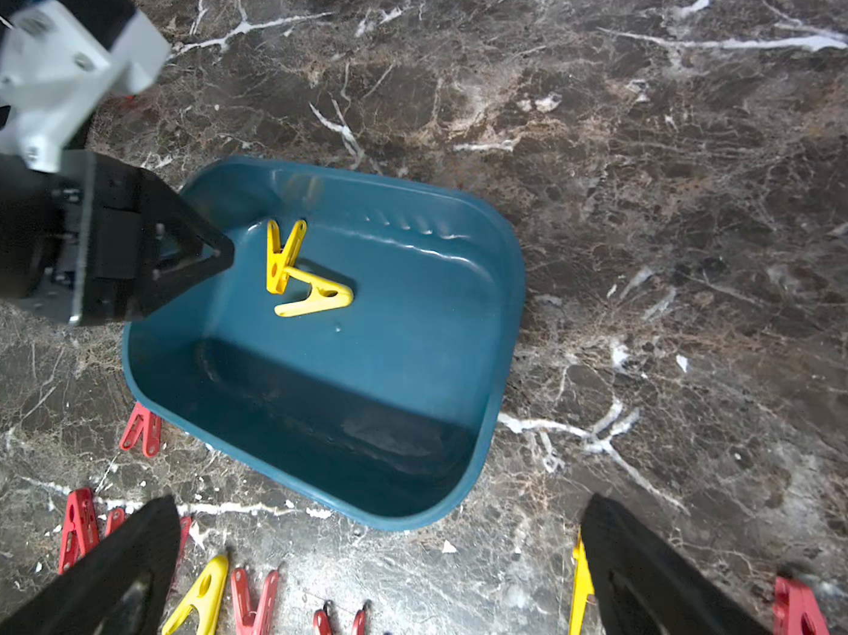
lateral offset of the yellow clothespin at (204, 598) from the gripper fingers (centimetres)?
left: 11.4 centimetres
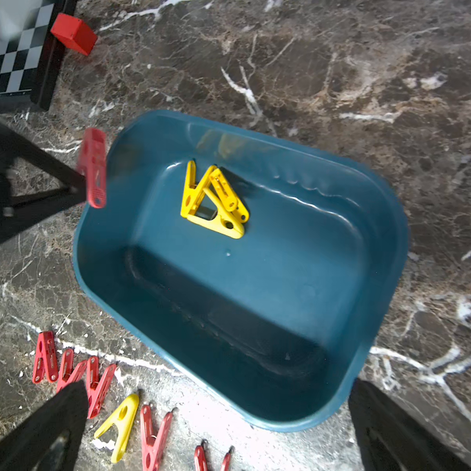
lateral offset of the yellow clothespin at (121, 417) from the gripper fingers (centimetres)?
left: 9.4 centimetres
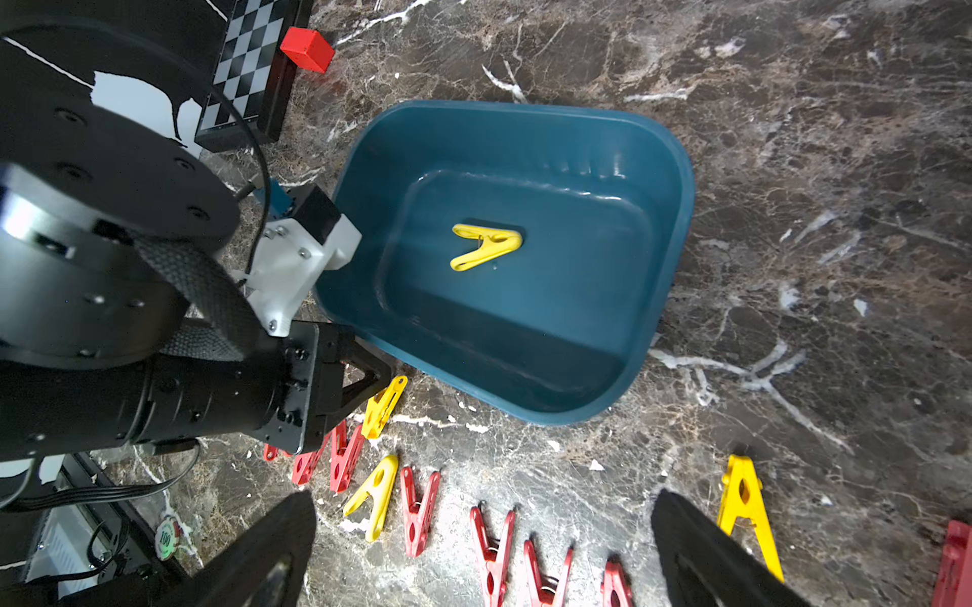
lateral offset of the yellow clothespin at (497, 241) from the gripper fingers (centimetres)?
right: 1.1 centimetres
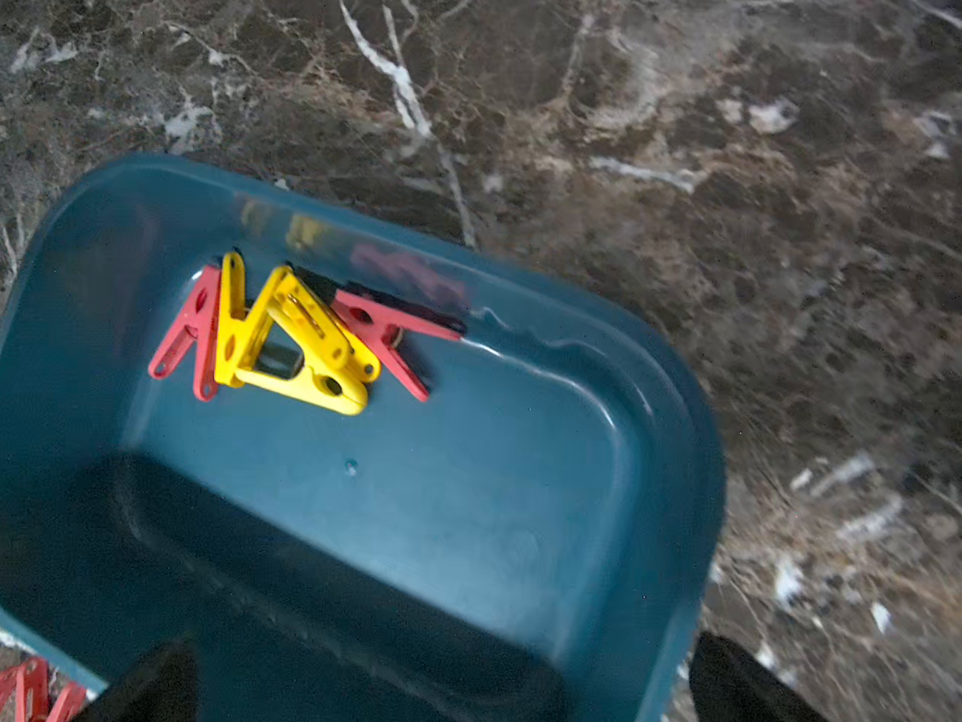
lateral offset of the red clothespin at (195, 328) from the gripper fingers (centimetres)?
left: 11.2 centimetres
